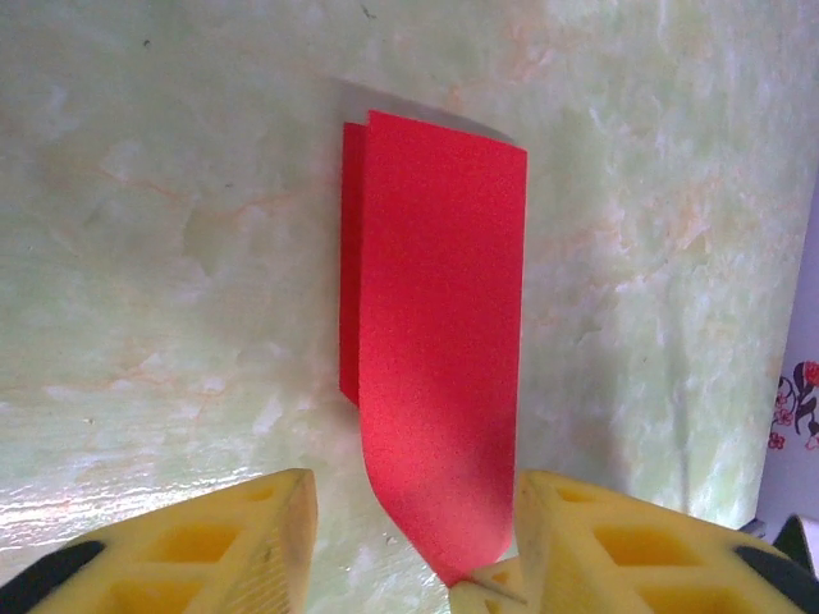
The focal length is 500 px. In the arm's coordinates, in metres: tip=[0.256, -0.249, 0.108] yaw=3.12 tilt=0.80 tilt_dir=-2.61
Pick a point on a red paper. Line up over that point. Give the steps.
Red paper: at (439, 255)
Where the gripper would land: (229, 367)
Error right in the image ≈ 0.071 m
Error up in the image ≈ 0.038 m
Image right, in the arm's axes = (cos(yaw), sin(yaw)) = (cos(3.12), sin(3.12)) = (-1.000, 0.022)
Image up, in the arm's axes = (-sin(yaw), cos(yaw)) = (-0.022, -1.000)
Move = error right * image right + error up * image up = 0.071 * (-1.000, 0.022) + 0.038 * (-0.022, -1.000) = (-0.072, -0.036) m
Goal = tip + move = (0.256, -0.249) + (-0.072, -0.036) = (0.184, -0.285) m
Distance to move = sqrt((-0.072)^2 + (-0.036)^2) = 0.080 m
Already lined up (within 0.02 m)? 0.080 >= 0.02, so no
